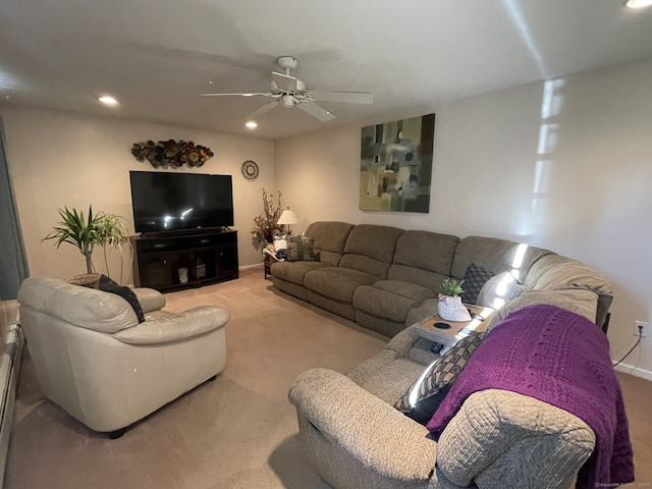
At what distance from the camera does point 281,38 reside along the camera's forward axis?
75.0 inches

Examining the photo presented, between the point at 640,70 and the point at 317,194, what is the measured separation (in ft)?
12.2

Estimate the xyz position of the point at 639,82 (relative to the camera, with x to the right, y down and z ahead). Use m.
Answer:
(2.29, -1.19, 2.22)

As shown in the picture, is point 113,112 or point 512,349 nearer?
point 512,349

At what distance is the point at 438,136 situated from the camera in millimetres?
3434

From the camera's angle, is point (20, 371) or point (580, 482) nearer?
point (580, 482)

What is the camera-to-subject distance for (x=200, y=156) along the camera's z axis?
4.69m

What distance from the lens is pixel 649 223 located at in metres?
2.25

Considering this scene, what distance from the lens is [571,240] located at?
8.60 ft

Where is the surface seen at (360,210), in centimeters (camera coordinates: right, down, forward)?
(49, -49, 439)

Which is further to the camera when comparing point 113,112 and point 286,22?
point 113,112

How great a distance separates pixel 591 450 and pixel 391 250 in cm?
313

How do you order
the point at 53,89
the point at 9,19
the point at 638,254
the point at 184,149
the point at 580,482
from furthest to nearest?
the point at 184,149 → the point at 53,89 → the point at 638,254 → the point at 9,19 → the point at 580,482

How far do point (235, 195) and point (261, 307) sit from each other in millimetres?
2378

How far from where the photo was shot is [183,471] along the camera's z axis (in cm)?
158

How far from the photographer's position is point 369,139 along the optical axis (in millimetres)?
4051

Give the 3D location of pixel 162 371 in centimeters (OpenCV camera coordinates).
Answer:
(-102, 79, 189)

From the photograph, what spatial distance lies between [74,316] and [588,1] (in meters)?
3.13

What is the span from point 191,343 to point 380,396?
4.26ft

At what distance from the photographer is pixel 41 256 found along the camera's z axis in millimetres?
3719

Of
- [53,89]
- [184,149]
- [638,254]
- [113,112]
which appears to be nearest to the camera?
[638,254]

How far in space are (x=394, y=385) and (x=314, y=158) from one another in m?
4.03

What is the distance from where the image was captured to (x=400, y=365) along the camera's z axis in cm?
178
